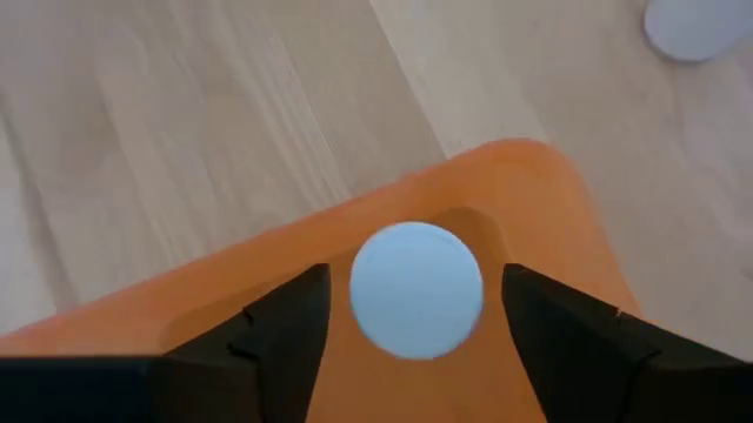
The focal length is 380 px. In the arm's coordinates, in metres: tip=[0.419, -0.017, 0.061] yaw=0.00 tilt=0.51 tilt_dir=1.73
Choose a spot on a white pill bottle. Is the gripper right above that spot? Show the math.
White pill bottle: pixel (418, 289)
Where the gripper would land: (414, 278)
Offset right in the picture ~ 0.001 m
Offset up in the picture ~ -0.002 m
Picture right, in the arm's axes = (cos(yaw), sin(yaw)) = (cos(0.00), sin(0.00)) = (1.000, 0.000)
Picture up, in the arm's axes = (-sin(yaw), cos(yaw)) = (0.000, 1.000)
Move = offset right * picture right + offset up * picture up = 0.001 * (1.000, 0.000) + (-0.002) * (0.000, 1.000) = (0.001, -0.002) m
Goal = tip + move = (0.419, -0.017) + (0.001, -0.002) = (0.420, -0.019) m
Distance to move = sqrt(0.001**2 + (-0.002)**2) = 0.002 m
Lined up (within 0.02 m)? 0.002 < 0.02, so yes
